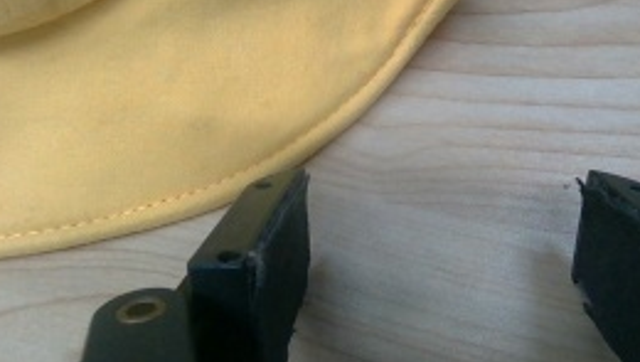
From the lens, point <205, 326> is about 2.8 inches away.
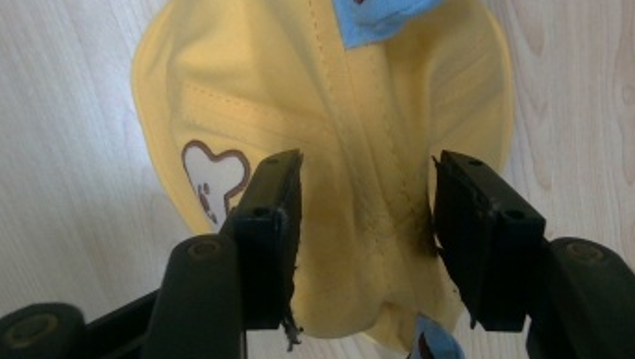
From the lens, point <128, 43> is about 7.7 inches away.
